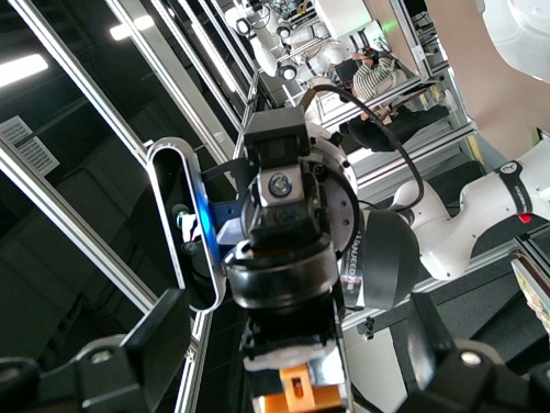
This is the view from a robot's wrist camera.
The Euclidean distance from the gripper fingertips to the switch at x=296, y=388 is 4.4 cm.
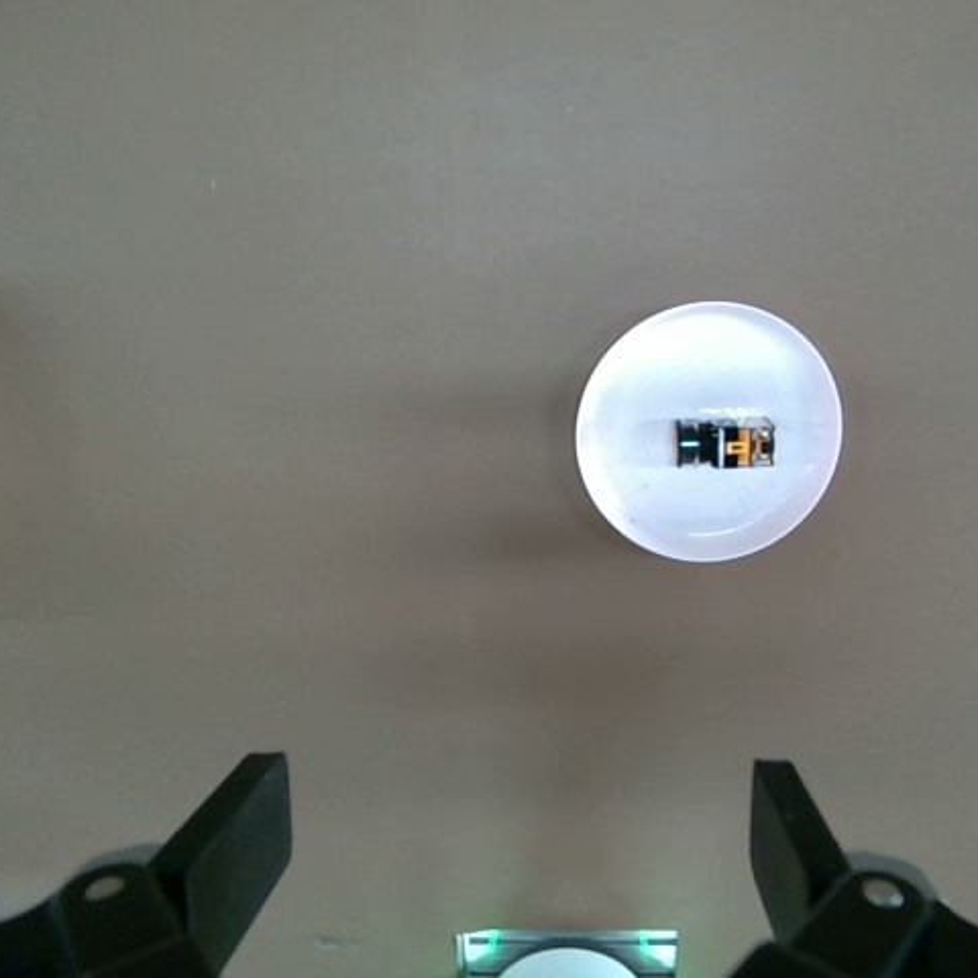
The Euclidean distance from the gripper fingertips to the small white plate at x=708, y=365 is 42.5 cm.
